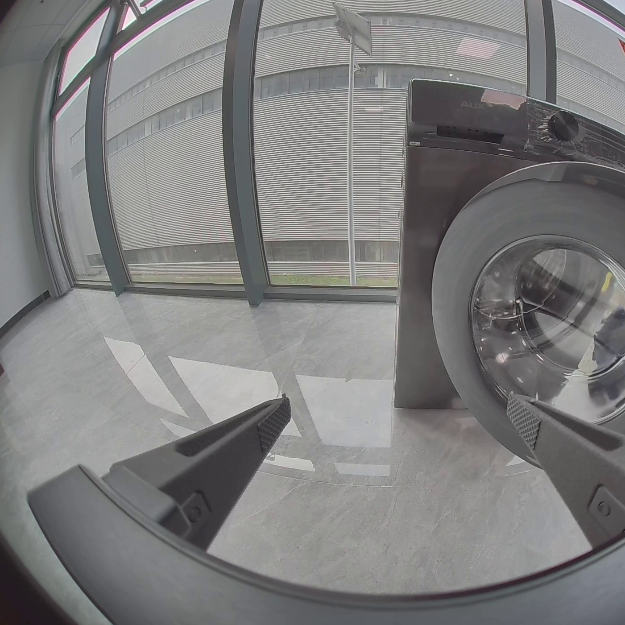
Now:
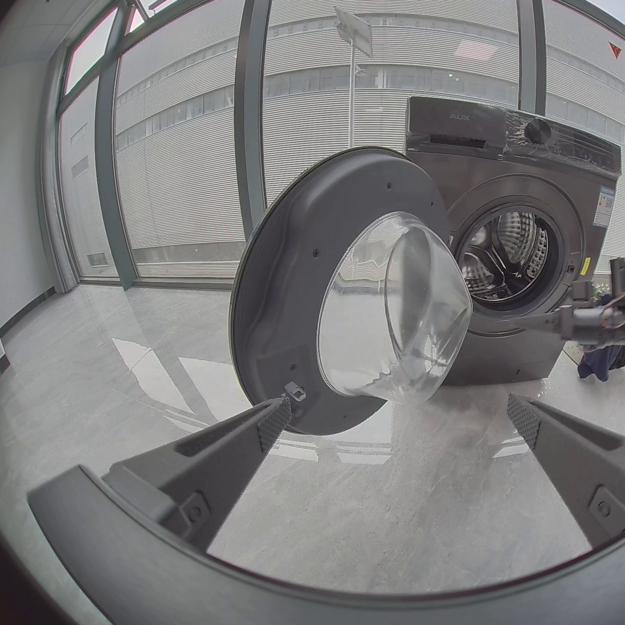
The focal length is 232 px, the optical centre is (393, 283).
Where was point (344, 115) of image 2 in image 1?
[342, 115]
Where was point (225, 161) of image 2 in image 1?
[215, 162]
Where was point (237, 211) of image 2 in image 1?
[229, 212]
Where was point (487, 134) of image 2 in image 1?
[505, 127]
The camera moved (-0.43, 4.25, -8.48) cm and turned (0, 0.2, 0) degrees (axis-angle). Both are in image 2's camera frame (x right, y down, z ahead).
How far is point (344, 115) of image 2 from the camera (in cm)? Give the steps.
Same point in image 1: (342, 115)
Lens distortion: too large to triangulate
Depth ≈ 101.3 cm
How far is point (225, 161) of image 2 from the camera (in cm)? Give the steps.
Same point in image 1: (215, 162)
Lens distortion: too large to triangulate
Depth ≈ 106.2 cm
